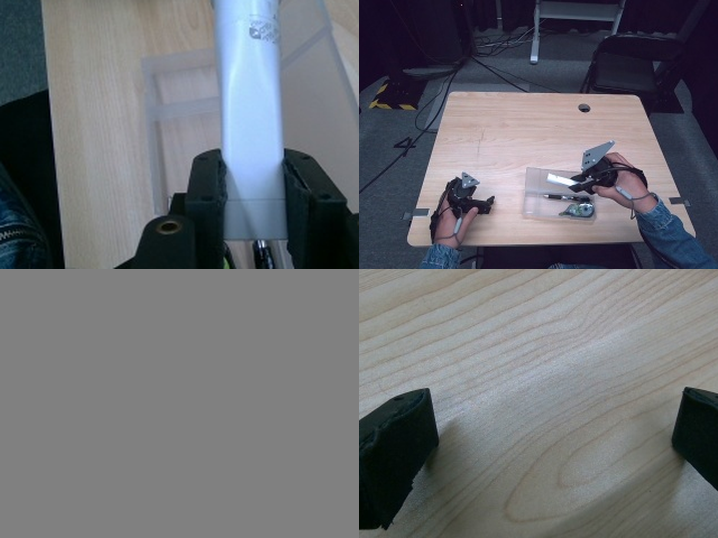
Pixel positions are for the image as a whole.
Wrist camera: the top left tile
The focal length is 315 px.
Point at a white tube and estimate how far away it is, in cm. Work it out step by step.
Position in the image: (250, 88)
Endpoints: (220, 110), (281, 109)
Span in pixels = sqrt((281 - 220)**2 + (110 - 109)**2) = 61 px
Physical span ~ 2.0 cm
Depth = focal length * physical span / span in pixels = 315 * 2.0 / 61 = 10.3 cm
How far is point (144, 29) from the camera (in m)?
0.265
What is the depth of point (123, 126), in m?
0.236
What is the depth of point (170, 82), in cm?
24.7
